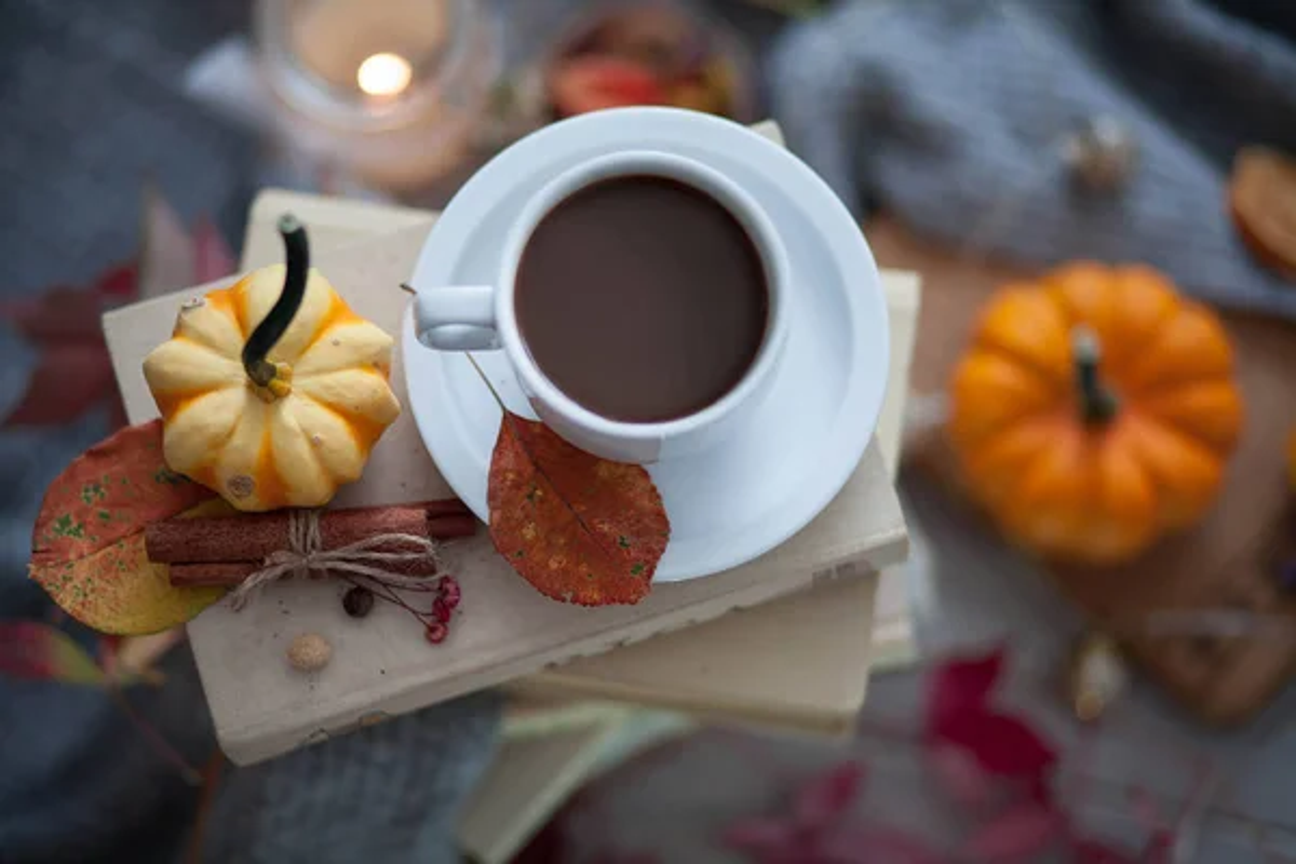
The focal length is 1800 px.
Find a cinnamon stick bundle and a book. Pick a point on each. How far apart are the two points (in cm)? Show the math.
Cinnamon stick bundle: at (271, 534), depth: about 50.7 cm
Book: at (487, 582), depth: about 52.4 cm
Offset in the image plane: about 6.1 cm
Depth offset = 52.4 - 50.7 = 1.7 cm
Total distance = sqrt(offset in the image plane^2 + depth offset^2) = sqrt(6.1^2 + 1.7^2) = 6.3 cm
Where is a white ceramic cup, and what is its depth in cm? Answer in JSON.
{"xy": [549, 402], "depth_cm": 47.5}
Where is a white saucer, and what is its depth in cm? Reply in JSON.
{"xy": [800, 394], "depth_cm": 52.4}
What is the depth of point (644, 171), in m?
0.489
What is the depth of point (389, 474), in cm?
52.5
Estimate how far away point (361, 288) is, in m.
0.545
